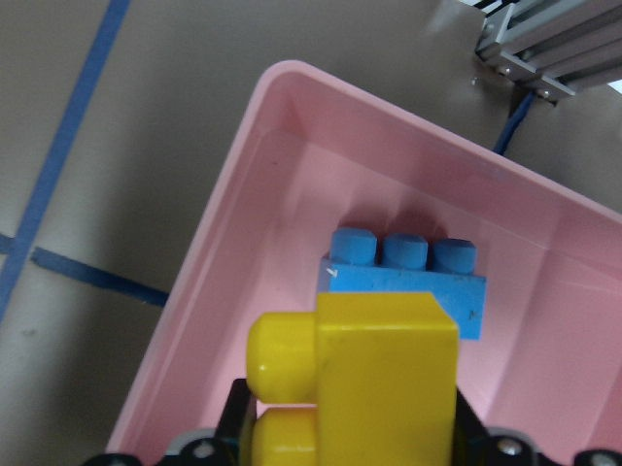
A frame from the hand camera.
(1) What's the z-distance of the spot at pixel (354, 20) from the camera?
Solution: Approximately 275 millimetres.
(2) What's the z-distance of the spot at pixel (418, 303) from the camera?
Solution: Approximately 136 millimetres.
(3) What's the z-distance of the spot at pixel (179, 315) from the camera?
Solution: Approximately 185 millimetres.
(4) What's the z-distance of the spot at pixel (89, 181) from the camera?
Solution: Approximately 259 millimetres.
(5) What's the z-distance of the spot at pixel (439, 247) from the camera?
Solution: Approximately 275 millimetres.
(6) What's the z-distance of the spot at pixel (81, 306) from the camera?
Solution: Approximately 264 millimetres.
